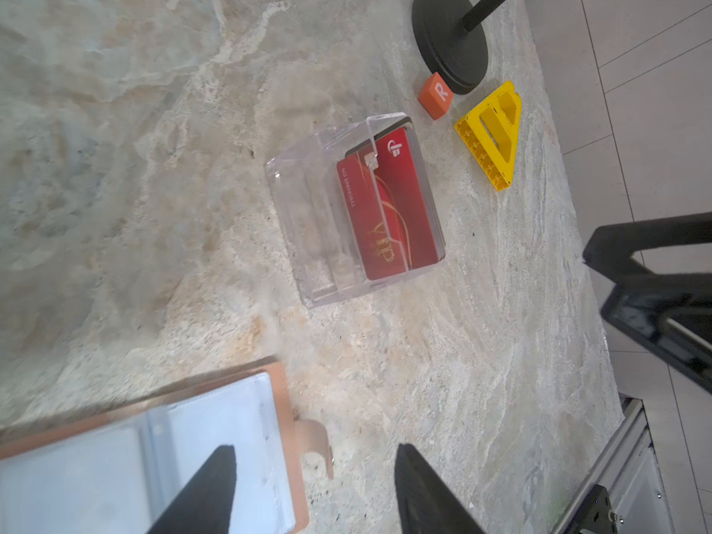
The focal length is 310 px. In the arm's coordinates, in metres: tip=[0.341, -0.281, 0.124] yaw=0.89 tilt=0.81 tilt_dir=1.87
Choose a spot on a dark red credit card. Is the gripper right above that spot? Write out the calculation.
Dark red credit card: pixel (387, 214)
Where the gripper would land: (226, 402)
Gap right in the picture ~ 0.095 m
Gap up in the picture ~ 0.114 m
Picture right, in the arm's axes = (cos(yaw), sin(yaw)) = (cos(0.89), sin(0.89)) = (0.629, 0.777)
Picture up, in the arm's axes = (-sin(yaw), cos(yaw)) = (-0.777, 0.629)
Move = gap right * picture right + gap up * picture up = 0.095 * (0.629, 0.777) + 0.114 * (-0.777, 0.629) = (-0.029, 0.146) m
Goal = tip + move = (0.341, -0.281) + (-0.029, 0.146) = (0.312, -0.135) m
Length of the move = sqrt((-0.029)**2 + 0.146**2) = 0.149 m
Lined up (within 0.02 m)? 0.149 >= 0.02, so no
